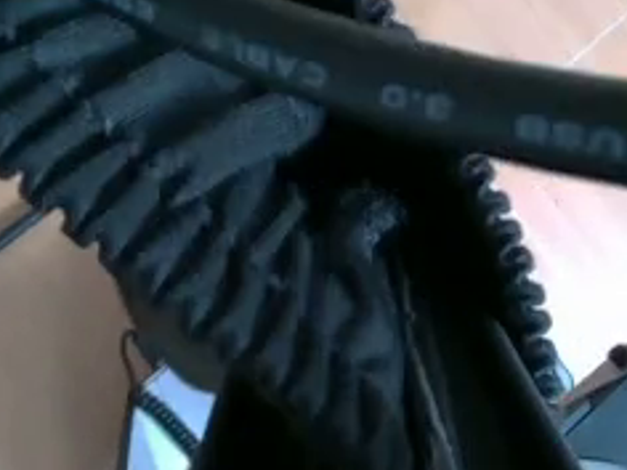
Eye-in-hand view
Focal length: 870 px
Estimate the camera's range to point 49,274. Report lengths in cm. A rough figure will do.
121 centimetres.
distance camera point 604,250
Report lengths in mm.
Somewhere near 1395 millimetres.
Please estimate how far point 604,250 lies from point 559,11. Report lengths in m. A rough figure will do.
Around 0.38 metres, point to point.
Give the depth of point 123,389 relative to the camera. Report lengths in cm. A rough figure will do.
Approximately 122 centimetres.
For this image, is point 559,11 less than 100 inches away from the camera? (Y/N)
Y
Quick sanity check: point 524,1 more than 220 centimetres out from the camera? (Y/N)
N
